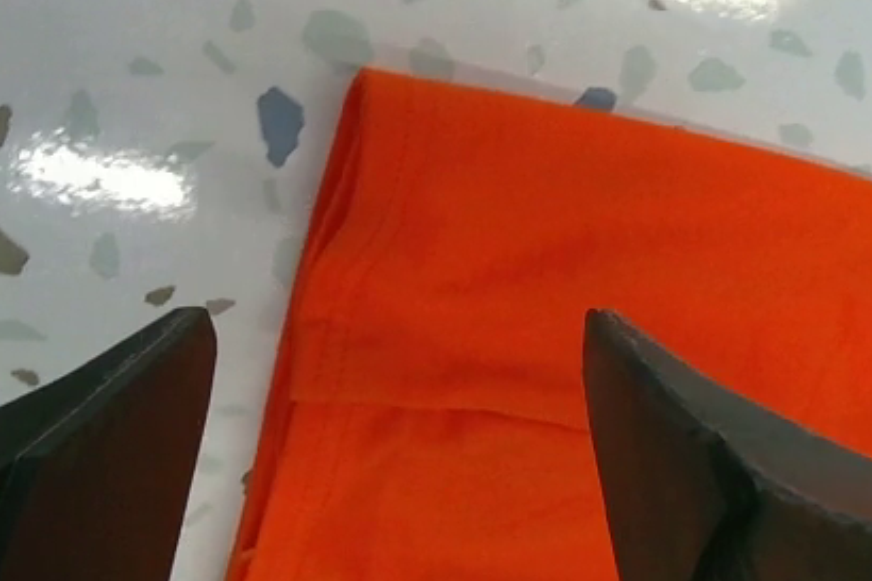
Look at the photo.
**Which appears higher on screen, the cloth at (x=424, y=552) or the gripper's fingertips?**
the gripper's fingertips

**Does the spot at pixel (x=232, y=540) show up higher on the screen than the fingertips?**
no

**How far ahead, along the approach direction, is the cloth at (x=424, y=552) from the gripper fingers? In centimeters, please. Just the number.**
0.9

